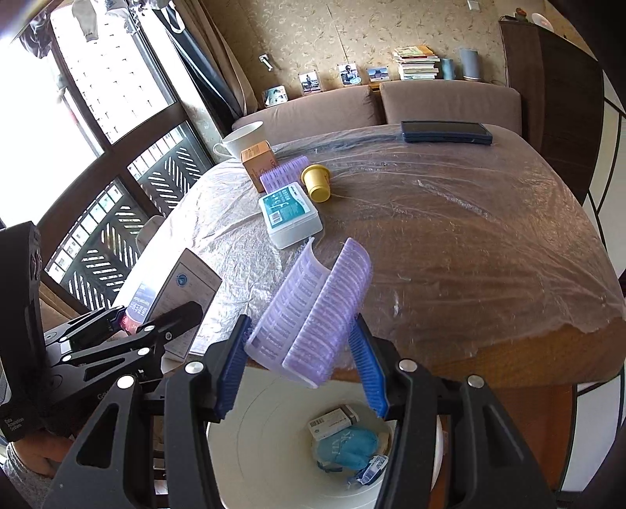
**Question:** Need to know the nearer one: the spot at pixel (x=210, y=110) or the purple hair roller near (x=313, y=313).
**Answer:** the purple hair roller near (x=313, y=313)

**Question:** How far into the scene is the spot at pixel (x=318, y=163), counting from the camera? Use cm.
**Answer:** 36.3 centimetres

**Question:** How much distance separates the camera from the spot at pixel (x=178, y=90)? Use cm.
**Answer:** 114.0 centimetres

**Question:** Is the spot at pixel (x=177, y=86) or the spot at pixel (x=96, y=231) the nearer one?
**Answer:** the spot at pixel (x=96, y=231)

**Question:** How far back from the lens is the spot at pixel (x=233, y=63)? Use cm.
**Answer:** 112.0 centimetres

